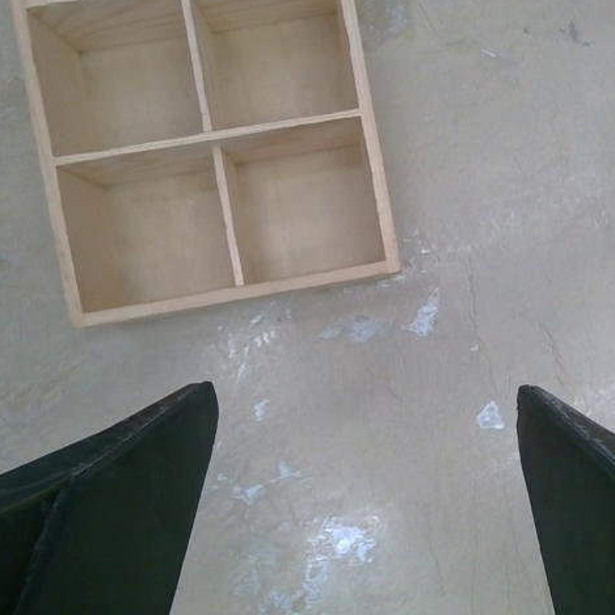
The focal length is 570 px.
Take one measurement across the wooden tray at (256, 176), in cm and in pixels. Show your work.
True span ≈ 15.7 cm
Opposite edges: (41, 158), (369, 102)
Span in pixels = sqrt((369 - 41)^2 + (158 - 102)^2) = 333 px
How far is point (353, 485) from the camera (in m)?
0.33
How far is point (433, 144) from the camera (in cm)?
33.1
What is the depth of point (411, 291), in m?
0.33
